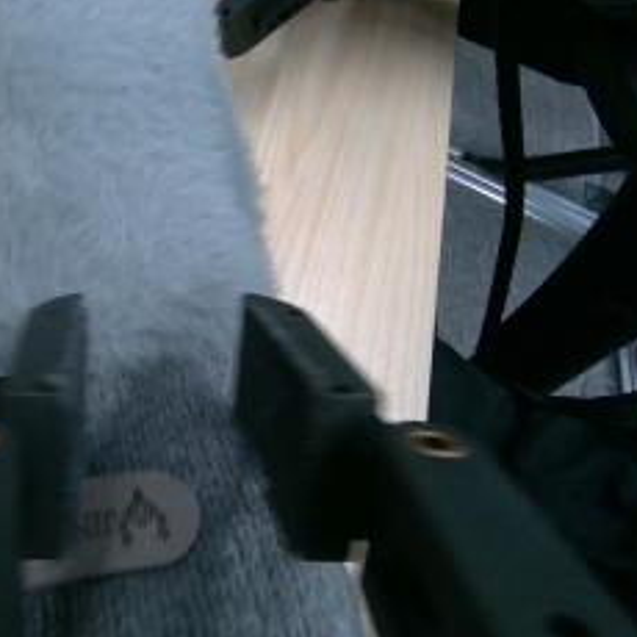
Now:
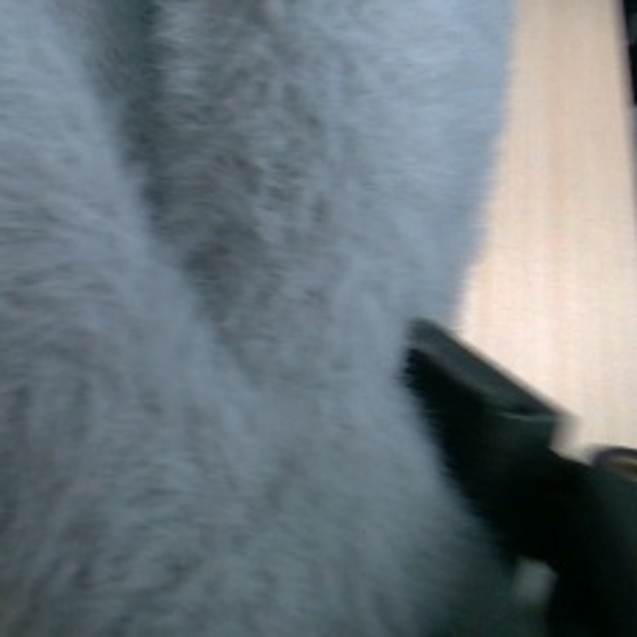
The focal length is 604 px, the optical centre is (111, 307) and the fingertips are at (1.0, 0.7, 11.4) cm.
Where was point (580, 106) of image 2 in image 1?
[405, 161]
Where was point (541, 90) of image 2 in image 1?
[376, 148]
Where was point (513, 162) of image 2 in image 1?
[348, 185]
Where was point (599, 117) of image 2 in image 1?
[417, 170]
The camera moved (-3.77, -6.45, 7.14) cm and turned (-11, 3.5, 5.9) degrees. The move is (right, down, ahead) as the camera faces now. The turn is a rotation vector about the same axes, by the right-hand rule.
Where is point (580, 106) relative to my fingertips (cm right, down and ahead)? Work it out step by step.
Same point in image 1: (405, 161)
Lens distortion: small
Corrected for the turn = (405, 161) rotated by (11, -3.5, -5.9) degrees = (357, 7)
Shift in x = 357 - 580 = -223 px
Pixels from centre = 357 - 111 = 246 px
Depth = (focal length * move right - pixels from centre * move ahead) / shift = (604 * (-3.77) - 246 * 7.14) / (-223) = (-2277.08 - 1756.44) / (-223) = -4033.52 / (-223) = 18.1 cm
Right of the camera: about 14.2 cm
Down from the camera: about -6.1 cm
Offset = (right, down, depth) - fingertips = (14.2, -6.1, 18.1) - (1.0, 0.7, 11.4) = (13.2, -6.8, 6.7) cm
If I closed now, would that point be between the fingertips? no
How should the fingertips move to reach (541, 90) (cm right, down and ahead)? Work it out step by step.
Same point in image 1: (376, 148)
Lens distortion: small
Corrected for the turn = (376, 148) rotated by (11, -3.5, -5.9) degrees = (327, -5)
Shift in x = 327 - 541 = -214 px
Pixels from centre = 327 - 111 = 216 px
Depth = (focal length * move right - pixels from centre * move ahead) / shift = (604 * (-3.77) - 216 * 7.14) / (-214) = (-2277.08 - 1542.24) / (-214) = -3819.32 / (-214) = 17.8 cm
Right of the camera: about 12.8 cm
Down from the camera: about -6.5 cm
Offset = (right, down, depth) - fingertips = (12.8, -6.5, 17.8) - (1.0, 0.7, 11.4) = (11.8, -7.2, 6.4) cm
If I closed now, would that point be between the fingertips? no
